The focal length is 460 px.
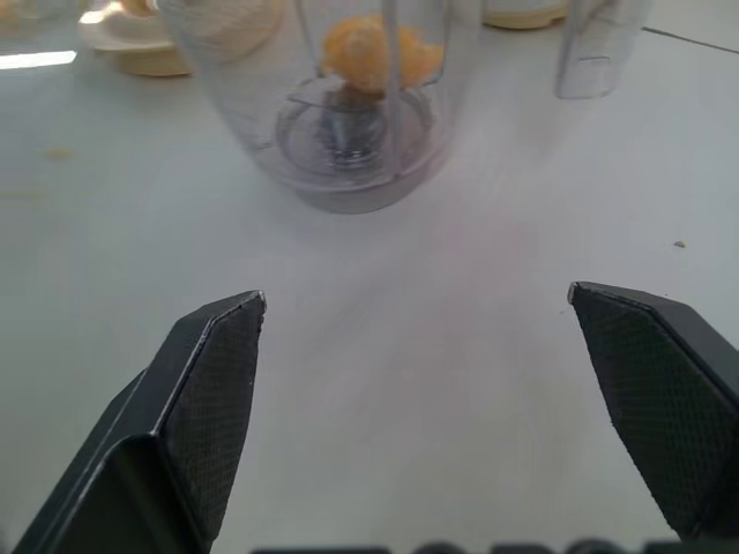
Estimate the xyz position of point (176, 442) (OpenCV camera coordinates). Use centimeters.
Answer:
(-2.5, 2.2, 6.0)

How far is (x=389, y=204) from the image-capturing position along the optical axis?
0.206 metres

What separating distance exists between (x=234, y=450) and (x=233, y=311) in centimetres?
2.5

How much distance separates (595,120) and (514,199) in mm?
68

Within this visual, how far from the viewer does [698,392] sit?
0.062 meters

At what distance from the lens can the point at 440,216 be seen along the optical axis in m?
0.201

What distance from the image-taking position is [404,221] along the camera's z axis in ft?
0.660

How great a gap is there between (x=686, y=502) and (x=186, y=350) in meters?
0.077

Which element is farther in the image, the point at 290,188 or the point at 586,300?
the point at 290,188

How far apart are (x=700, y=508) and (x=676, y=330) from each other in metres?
0.025

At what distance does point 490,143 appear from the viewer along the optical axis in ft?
0.727

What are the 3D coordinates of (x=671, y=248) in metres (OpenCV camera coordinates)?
(0.119, -0.011, 0.176)

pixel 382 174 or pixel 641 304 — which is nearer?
pixel 641 304

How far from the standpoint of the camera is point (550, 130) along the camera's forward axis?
0.223 meters

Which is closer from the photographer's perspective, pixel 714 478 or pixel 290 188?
pixel 714 478

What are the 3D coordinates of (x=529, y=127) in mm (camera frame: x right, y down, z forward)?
(81, -75, 225)

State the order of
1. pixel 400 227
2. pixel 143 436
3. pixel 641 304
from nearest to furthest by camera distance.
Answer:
pixel 143 436 → pixel 641 304 → pixel 400 227

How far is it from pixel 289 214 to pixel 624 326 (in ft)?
0.510

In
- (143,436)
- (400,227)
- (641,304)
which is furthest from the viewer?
(400,227)

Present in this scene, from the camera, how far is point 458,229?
19.6 cm

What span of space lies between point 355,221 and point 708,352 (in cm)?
15.3

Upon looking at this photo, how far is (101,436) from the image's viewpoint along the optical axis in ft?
0.184

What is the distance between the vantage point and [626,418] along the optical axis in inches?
3.20
